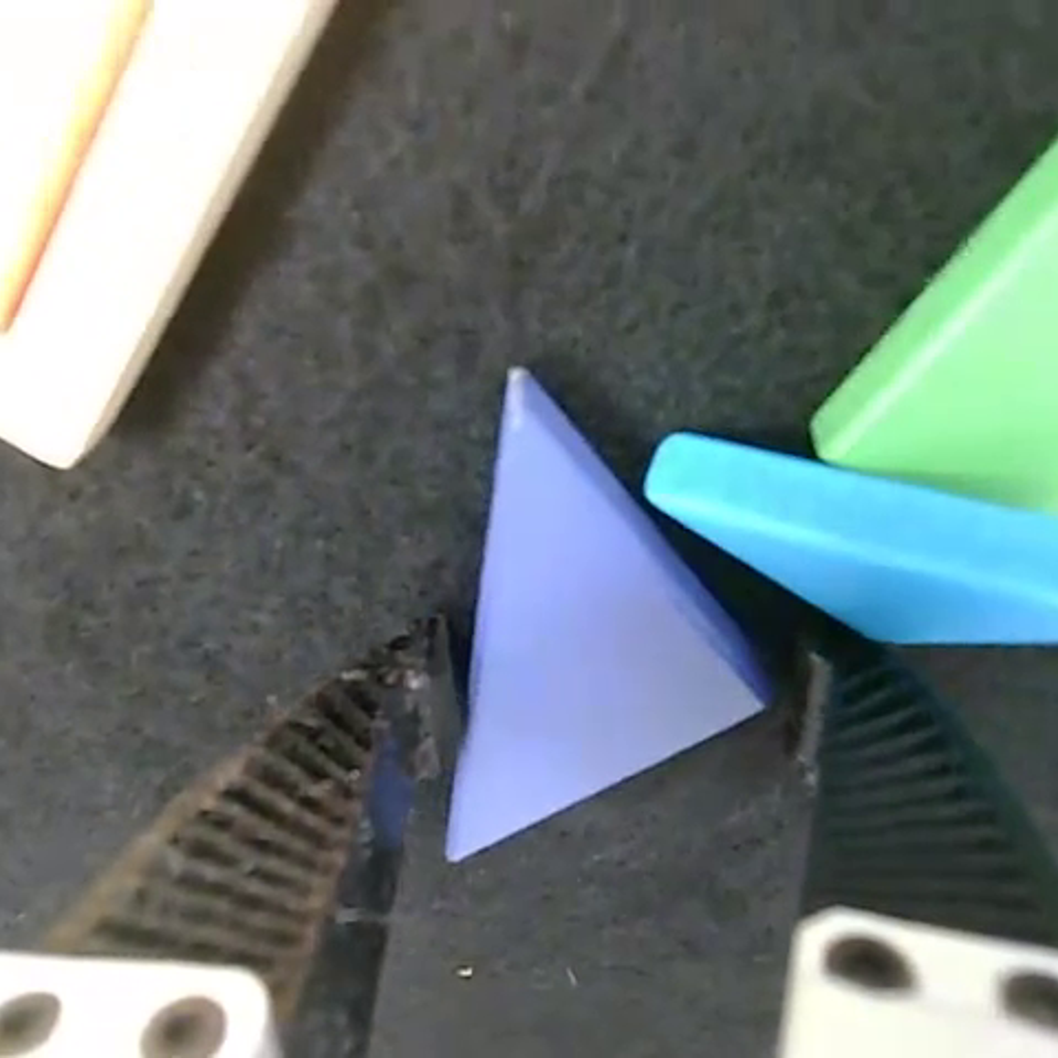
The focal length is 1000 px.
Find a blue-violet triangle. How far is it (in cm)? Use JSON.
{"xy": [574, 616], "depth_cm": 12.0}
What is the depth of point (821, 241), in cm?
9.9
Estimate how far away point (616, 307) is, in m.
0.104
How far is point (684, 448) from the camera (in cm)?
10.5
